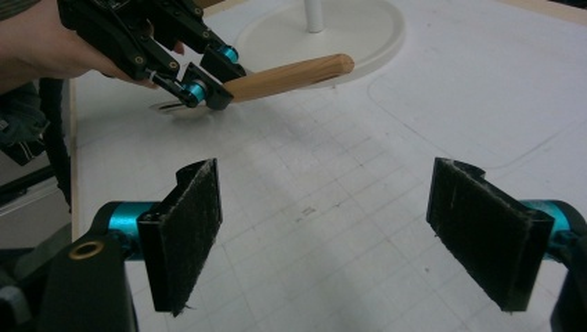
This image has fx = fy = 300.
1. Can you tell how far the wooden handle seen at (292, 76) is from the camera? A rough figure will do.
21 centimeters
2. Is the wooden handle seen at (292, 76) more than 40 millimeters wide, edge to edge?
No
